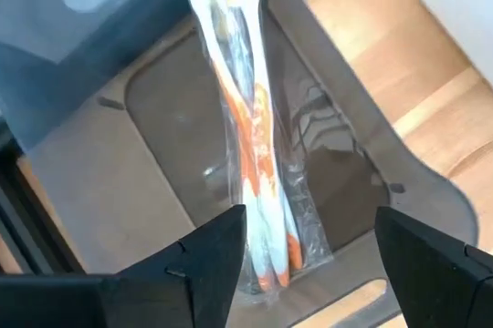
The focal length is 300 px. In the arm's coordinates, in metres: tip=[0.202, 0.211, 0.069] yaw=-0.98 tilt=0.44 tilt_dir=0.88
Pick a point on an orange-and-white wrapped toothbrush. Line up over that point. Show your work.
Orange-and-white wrapped toothbrush: at (262, 171)
Spot straight below the gripper: (316, 205)
Offset right in the image ≈ -0.026 m
Offset up in the image ≈ 0.020 m
Image right, in the arm's axes = (cos(yaw), sin(yaw)) = (cos(-0.98), sin(-0.98)) = (0.557, -0.830)
Image up, in the arm's axes = (-sin(yaw), cos(yaw)) = (0.830, 0.557)
Move = offset right · image right + offset up · image up = -0.026 · (0.557, -0.830) + 0.020 · (0.830, 0.557) = (0.002, 0.033) m
Target = tip + move = (0.202, 0.211) + (0.002, 0.033) = (0.204, 0.244) m
Length of the move = √(0.002² + 0.033²) = 0.033 m
Already lined up (within 0.02 m)? 0.033 ≥ 0.02, so no
